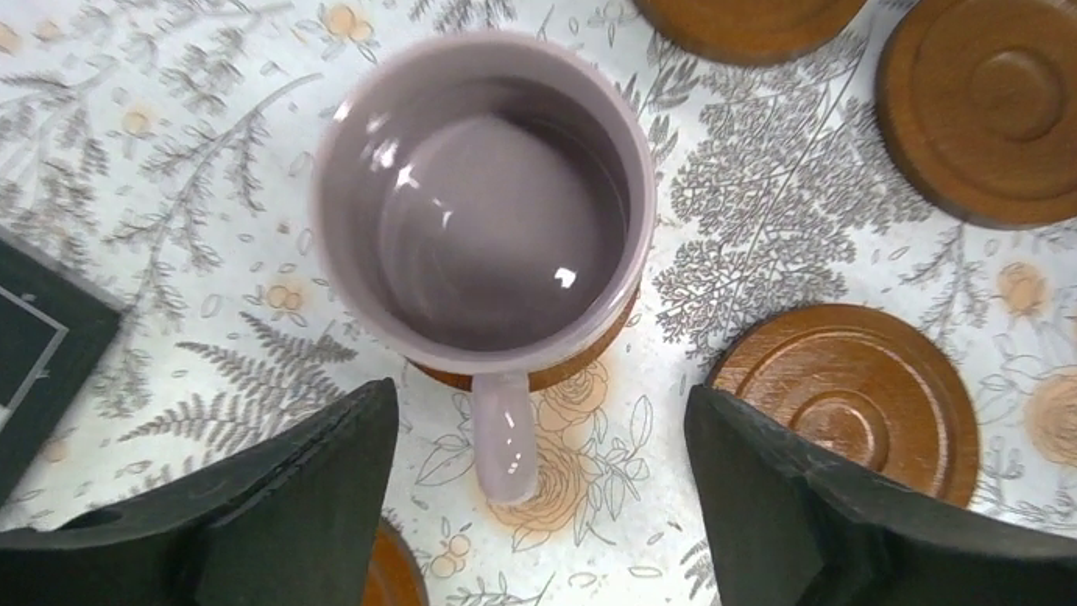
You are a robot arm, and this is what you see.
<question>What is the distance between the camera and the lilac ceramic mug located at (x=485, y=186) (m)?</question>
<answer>approximately 0.205 m</answer>
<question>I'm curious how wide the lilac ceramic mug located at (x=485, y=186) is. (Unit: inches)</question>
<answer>approximately 3.4 in</answer>
